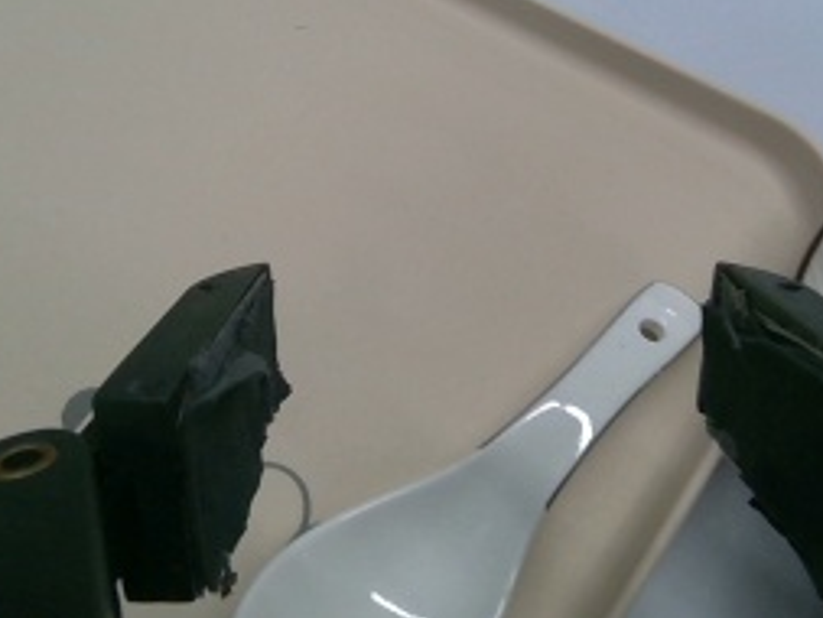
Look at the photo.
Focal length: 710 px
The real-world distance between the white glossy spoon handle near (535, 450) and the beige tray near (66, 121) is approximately 17.8 cm.
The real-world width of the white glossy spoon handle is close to 1.4 cm.
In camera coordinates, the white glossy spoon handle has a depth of 15.4 cm.
